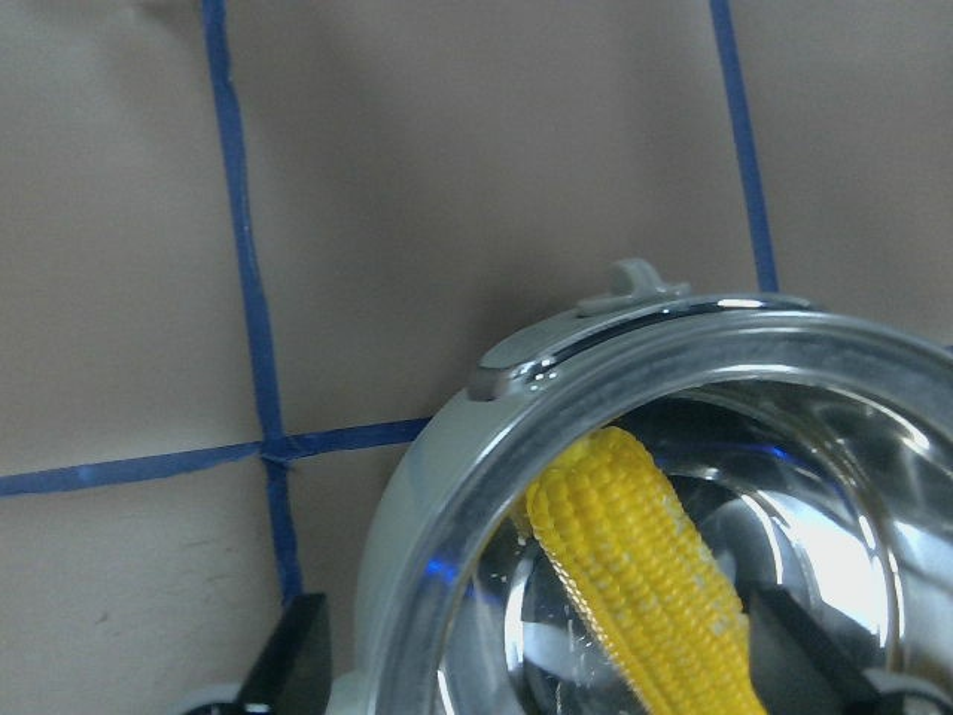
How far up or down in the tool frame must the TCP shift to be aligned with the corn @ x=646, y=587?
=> 2.6 centimetres down
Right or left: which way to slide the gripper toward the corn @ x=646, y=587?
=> right
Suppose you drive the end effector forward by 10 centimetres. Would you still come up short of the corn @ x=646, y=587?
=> no
